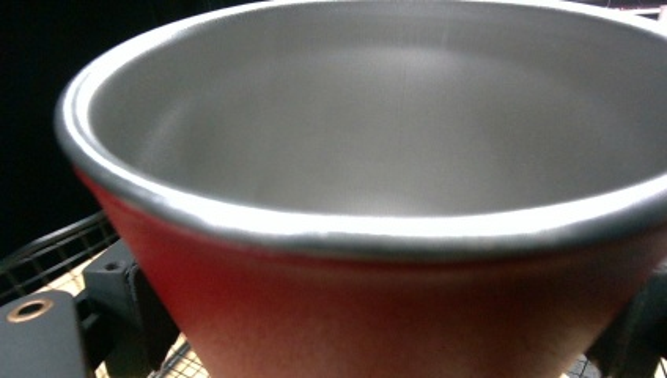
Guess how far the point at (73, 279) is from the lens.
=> about 40.7 centimetres
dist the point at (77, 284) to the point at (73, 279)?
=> about 1.7 centimetres
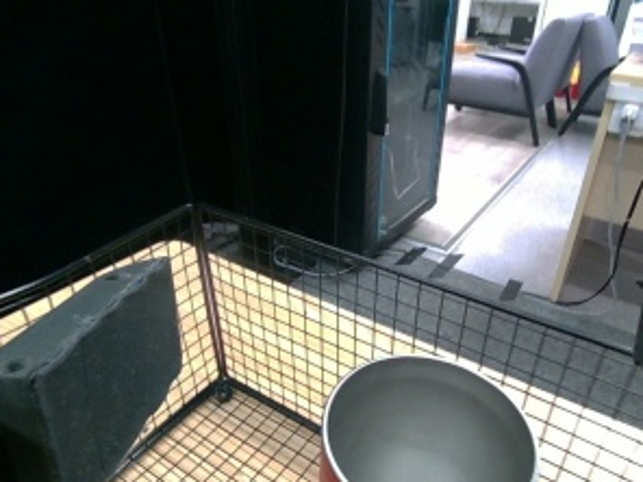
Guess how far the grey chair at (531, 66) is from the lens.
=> about 274.3 centimetres
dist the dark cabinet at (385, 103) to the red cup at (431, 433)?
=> about 121.5 centimetres
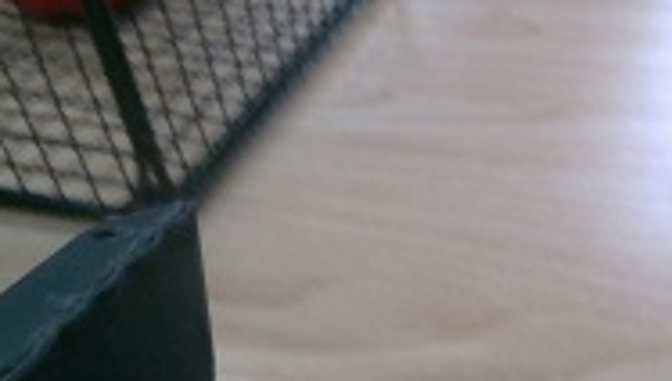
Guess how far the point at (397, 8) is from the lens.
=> about 35.4 centimetres
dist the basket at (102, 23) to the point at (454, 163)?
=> about 11.4 centimetres
